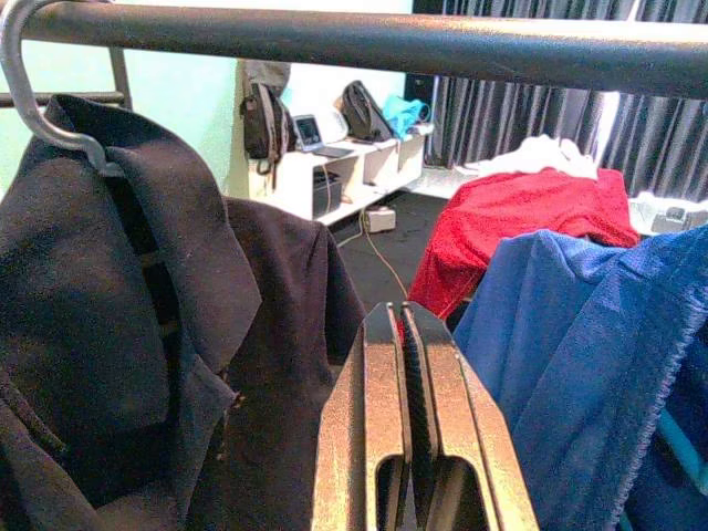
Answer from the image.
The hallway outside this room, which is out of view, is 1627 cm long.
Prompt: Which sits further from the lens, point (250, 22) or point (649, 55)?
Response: point (250, 22)

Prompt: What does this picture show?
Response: A gripper reaches between a black garment and a blue one beneath a dark metal bar, with a red garment, a white shelf unit, bags, a laptop and dark curtains in the room behind.

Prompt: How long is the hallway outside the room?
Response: 1627 cm

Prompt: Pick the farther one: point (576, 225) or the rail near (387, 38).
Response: point (576, 225)

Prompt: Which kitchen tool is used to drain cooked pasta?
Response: A colander

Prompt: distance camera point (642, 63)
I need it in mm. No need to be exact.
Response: 145

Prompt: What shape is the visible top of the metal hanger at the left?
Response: It is a curved hook.

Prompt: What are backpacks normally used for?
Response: Carrying belongings

